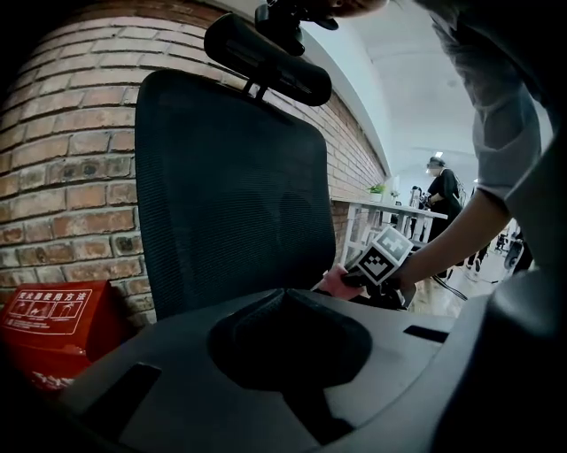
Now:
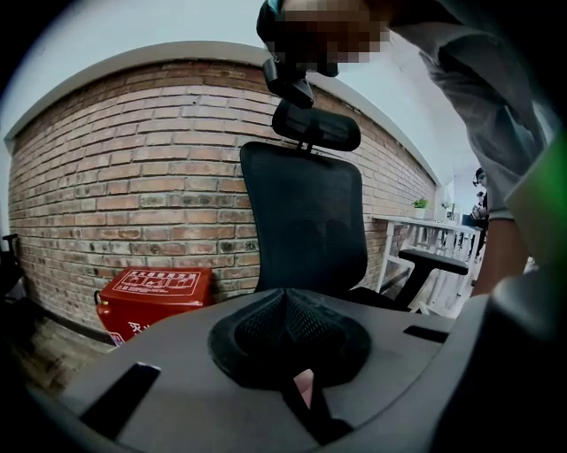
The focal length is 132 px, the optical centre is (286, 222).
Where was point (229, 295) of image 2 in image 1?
[148, 316]
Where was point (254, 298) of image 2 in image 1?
on the gripper
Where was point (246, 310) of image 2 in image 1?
on the gripper
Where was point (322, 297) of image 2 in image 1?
on the gripper
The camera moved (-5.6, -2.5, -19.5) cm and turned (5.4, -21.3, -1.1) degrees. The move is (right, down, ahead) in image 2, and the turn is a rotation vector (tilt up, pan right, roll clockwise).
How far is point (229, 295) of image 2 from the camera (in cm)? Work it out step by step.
In image 1: (148, 316)
Lens distortion: too large to triangulate
Depth ~ 57.2 cm
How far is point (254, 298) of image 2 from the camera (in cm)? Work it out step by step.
In image 1: it moves with the camera, so can't triangulate
Depth ~ 8.9 cm
